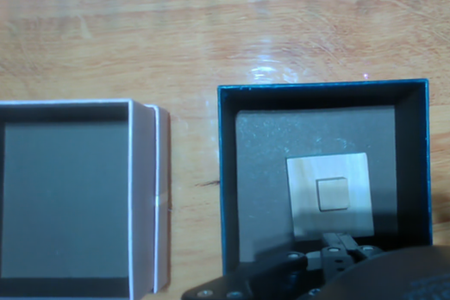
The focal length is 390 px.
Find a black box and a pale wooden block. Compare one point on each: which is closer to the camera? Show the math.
Black box: at (284, 121), depth ~ 34.4 cm
Pale wooden block: at (313, 170), depth ~ 28.0 cm
Compare the depths: 28.0 < 34.4
Closer: pale wooden block
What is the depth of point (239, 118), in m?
0.344
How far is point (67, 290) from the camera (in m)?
0.307
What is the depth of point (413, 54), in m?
0.349
